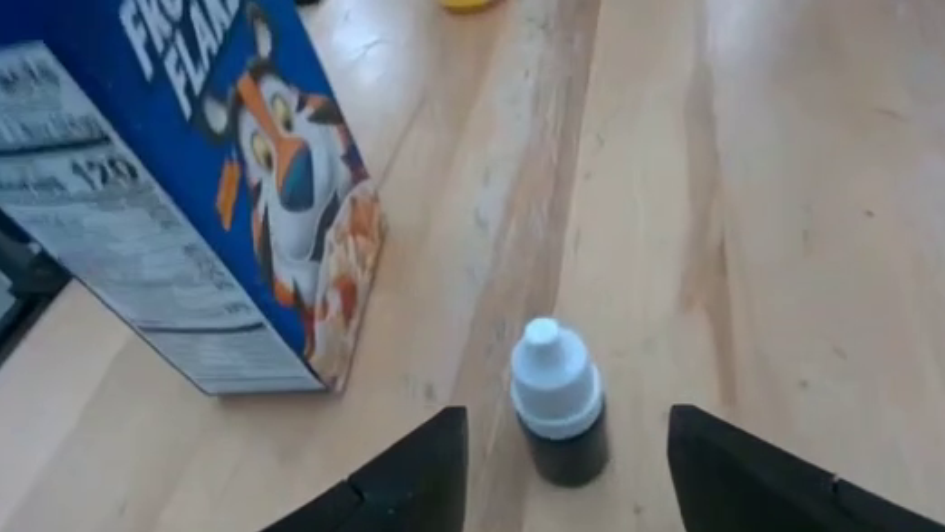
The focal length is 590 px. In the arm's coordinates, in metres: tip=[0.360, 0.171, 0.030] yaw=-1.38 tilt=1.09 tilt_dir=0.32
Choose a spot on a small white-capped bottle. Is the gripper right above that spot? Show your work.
Small white-capped bottle: at (558, 402)
Where the gripper would land: (566, 430)
Offset right in the image ≈ -0.001 m
Offset up in the image ≈ 0.002 m
Image right, in the arm's axes = (cos(yaw), sin(yaw)) = (cos(-1.38), sin(-1.38)) = (0.190, -0.982)
Image up, in the arm's axes = (-sin(yaw), cos(yaw)) = (0.982, 0.190)
Move = offset right * image right + offset up * image up = -0.001 * (0.190, -0.982) + 0.002 * (0.982, 0.190) = (0.002, 0.001) m
New position = tip + move = (0.360, 0.171) + (0.002, 0.001) = (0.362, 0.172) m
Distance to move = sqrt(0.002^2 + 0.001^2) = 0.002 m
Lined up (within 0.02 m)? 0.002 < 0.02, so yes
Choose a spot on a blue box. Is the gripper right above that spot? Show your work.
Blue box: at (181, 199)
Where the gripper would land: (566, 430)
Offset right in the image ≈ -0.062 m
Offset up in the image ≈ 0.028 m
Image right, in the arm's axes = (cos(yaw), sin(yaw)) = (cos(-1.38), sin(-1.38)) = (0.190, -0.982)
Image up, in the arm's axes = (-sin(yaw), cos(yaw)) = (0.982, 0.190)
Move = offset right * image right + offset up * image up = -0.062 * (0.190, -0.982) + 0.028 * (0.982, 0.190) = (0.016, 0.066) m
New position = tip + move = (0.360, 0.171) + (0.016, 0.066) = (0.376, 0.237) m
Distance to move = sqrt(0.016^2 + 0.066^2) = 0.068 m
Lined up (within 0.02 m)? 0.068 >= 0.02, so no
